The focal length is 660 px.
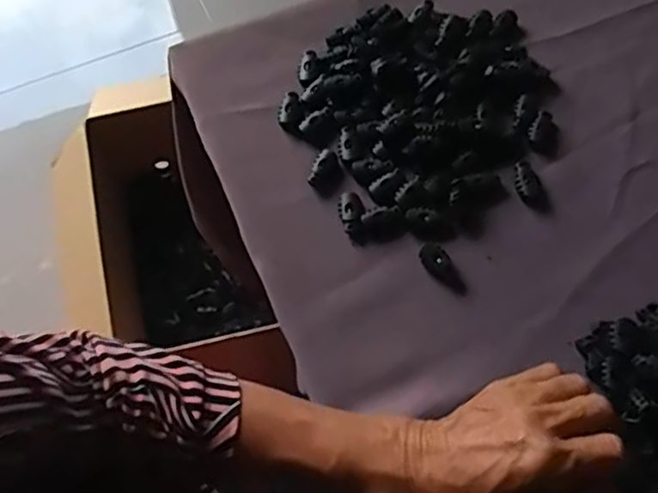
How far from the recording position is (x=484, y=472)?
32.9 cm

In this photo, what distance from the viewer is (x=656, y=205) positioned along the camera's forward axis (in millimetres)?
456

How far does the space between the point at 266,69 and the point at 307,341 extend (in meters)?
0.21

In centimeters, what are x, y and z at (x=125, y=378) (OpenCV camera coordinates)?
(-10.8, 7.0, 34.7)

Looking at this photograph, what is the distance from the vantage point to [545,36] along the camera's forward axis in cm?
50.6

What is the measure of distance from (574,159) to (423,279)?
0.14 metres

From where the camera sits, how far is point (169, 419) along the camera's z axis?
34.7cm

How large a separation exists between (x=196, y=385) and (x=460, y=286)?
7.30 inches

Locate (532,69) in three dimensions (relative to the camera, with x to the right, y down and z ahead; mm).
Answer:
(152, -133, 492)

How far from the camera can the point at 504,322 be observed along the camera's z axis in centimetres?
42.8

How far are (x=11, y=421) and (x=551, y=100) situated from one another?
40.5 centimetres

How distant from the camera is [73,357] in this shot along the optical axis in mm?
342

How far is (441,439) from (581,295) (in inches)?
5.99

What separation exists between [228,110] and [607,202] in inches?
11.10

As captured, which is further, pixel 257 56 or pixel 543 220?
pixel 257 56

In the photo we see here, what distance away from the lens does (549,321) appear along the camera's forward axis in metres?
0.43

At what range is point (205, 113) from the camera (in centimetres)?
49.3

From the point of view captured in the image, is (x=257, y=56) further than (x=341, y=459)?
Yes

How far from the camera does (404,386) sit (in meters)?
0.42

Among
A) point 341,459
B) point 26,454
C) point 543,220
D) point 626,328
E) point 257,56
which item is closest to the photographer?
point 26,454

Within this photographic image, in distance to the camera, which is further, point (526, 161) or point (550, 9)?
point (550, 9)

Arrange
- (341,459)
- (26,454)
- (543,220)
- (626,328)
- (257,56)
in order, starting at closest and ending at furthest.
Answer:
(26,454), (341,459), (626,328), (543,220), (257,56)

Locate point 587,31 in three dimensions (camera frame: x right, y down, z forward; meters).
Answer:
(0.200, -0.167, 0.508)
